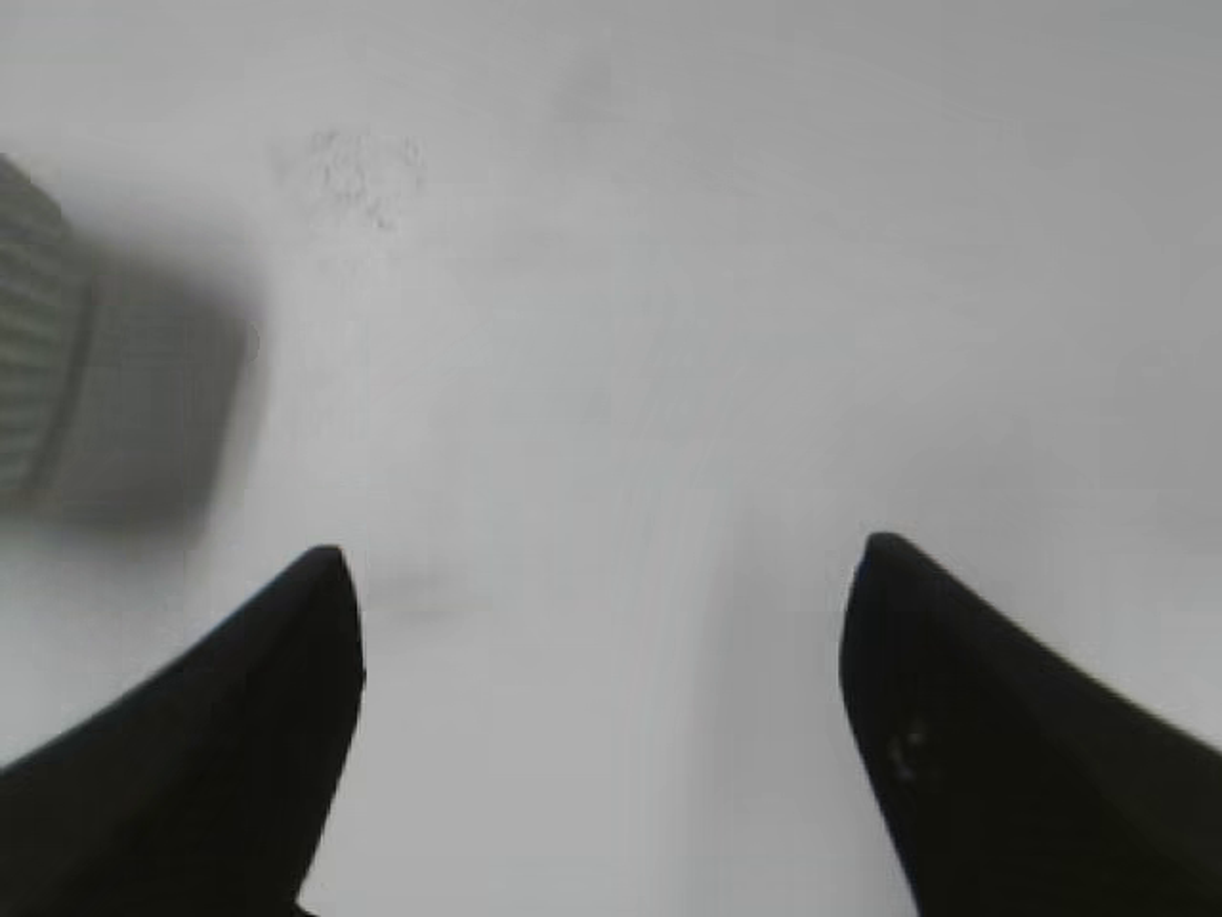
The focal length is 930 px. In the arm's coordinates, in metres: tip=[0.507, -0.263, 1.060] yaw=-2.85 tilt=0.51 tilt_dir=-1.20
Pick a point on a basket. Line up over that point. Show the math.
Basket: pixel (37, 344)
Spot straight below the gripper: (622, 537)
Offset right in the picture ≈ -0.205 m
Offset up in the picture ≈ 0.072 m
Picture right, in the arm's axes = (cos(yaw), sin(yaw)) = (cos(-2.85), sin(-2.85)) = (-0.958, -0.287)
Picture up, in the arm's axes = (-sin(yaw), cos(yaw)) = (0.287, -0.958)
Move = offset right · picture right + offset up · picture up = -0.205 · (-0.958, -0.287) + 0.072 · (0.287, -0.958) = (0.217, -0.010) m
Goal = tip + move = (0.507, -0.263) + (0.217, -0.010) = (0.724, -0.273) m
Length of the move = √(0.217² + (-0.010)²) = 0.217 m
Lined up before the move (within 0.02 m)? 0.217 ≥ 0.02, so no
